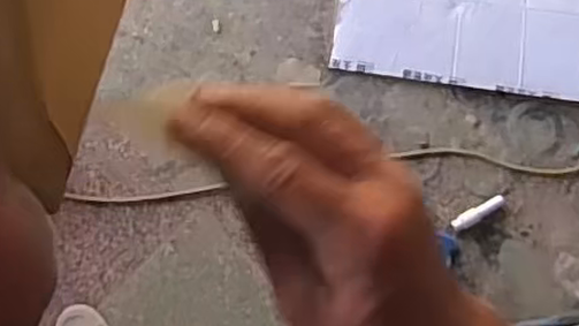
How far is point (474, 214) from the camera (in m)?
1.46
